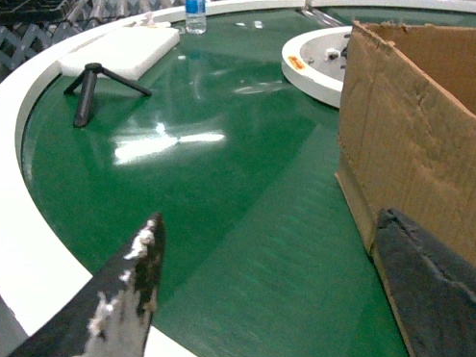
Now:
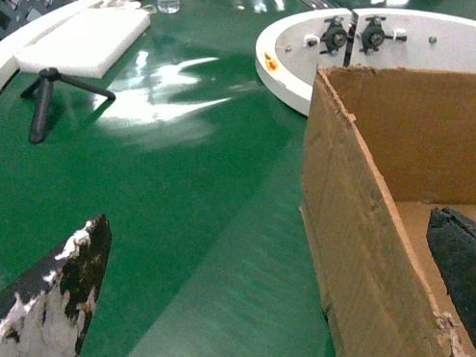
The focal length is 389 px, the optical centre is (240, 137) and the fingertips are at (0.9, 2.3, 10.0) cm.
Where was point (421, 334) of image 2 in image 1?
out of view
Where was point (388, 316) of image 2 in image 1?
[442, 182]
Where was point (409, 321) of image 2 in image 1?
[465, 164]
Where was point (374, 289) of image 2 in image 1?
[426, 172]
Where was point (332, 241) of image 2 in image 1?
[376, 168]
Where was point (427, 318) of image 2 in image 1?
out of view
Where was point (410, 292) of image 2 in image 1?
[464, 136]
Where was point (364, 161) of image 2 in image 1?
[408, 67]
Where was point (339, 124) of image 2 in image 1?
[379, 55]
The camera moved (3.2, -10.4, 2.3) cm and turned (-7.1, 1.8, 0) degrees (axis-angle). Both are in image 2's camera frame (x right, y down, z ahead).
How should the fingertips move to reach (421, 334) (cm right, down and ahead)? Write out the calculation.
Match in image 1: out of view, so can't triangulate
Depth ≈ 18.3 cm
Right of the camera ≈ 8.6 cm
Down from the camera ≈ 9.4 cm
From the fingertips = (right, down, depth) − fingertips = (8.6, 9.4, 18.3) − (0.9, 2.3, 10.0) = (7.7, 7.1, 8.3) cm
Between the fingers? no
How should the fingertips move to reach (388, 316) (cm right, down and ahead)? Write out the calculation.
Match in image 1: (442, 182)
Lens distortion: small
Corrected for the turn = (442, 182) rotated by (7.1, -1.8, 0) degrees = (425, 133)
Shift in y = 133 − 316 = -183 px
Pixels from centre = 133 − 137 = -4 px
Depth = (focal length × move down − pixels from centre × move ahead) / shift = (389 × (-10.4) − (-4) × 2.3) / (-183) = (-4045.6 − (-9.2)) / (-183) = -4036.4 / (-183) = 22.1 cm
Right of the camera = (x − centre x) × depth / focal length = (388 − 240) × 22.1 / 389 = 8.4 cm
Down from the camera = (y − centre y) × depth / focal length = (316 − 137) × 22.1 / 389 = 10.2 cm
From the fingertips = (right, down, depth) − fingertips = (8.4, 10.2, 22.1) − (0.9, 2.3, 10.0) = (7.5, 7.9, 12.1) cm
Between the fingers? no
